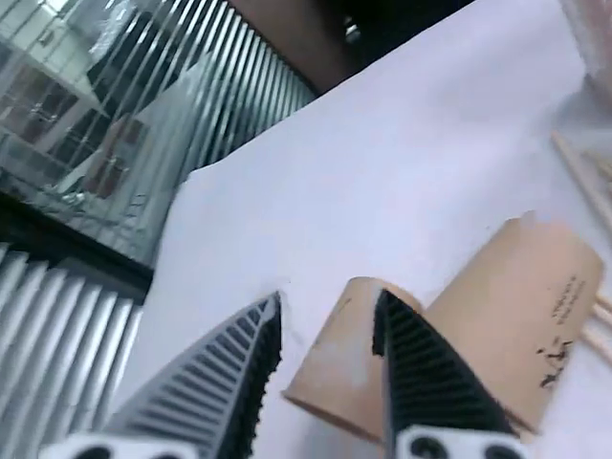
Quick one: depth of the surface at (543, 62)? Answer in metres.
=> Its depth is about 0.317 metres.
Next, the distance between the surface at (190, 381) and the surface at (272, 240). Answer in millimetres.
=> Around 314 millimetres, point to point.
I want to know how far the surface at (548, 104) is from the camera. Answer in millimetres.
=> Its depth is about 294 millimetres.
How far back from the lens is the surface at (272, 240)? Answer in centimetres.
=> Around 41.0 centimetres.
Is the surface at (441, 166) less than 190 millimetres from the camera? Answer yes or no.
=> No.
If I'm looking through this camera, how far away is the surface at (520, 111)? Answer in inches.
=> I'd say 12.0 inches.
